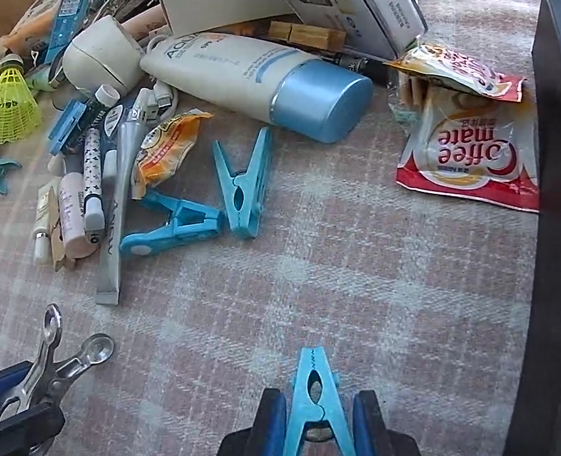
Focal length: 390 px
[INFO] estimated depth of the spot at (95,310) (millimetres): 188
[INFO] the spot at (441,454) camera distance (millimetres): 115
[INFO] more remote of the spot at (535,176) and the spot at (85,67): spot at (85,67)
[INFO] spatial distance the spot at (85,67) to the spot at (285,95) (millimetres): 140
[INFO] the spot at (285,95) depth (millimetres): 163
